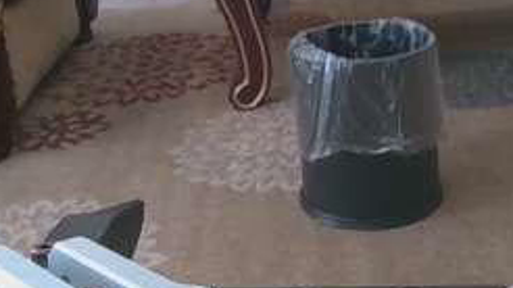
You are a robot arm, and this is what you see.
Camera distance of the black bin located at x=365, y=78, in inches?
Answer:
around 45in
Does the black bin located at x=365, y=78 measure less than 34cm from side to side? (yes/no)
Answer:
yes
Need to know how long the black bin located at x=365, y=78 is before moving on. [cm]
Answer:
around 33cm
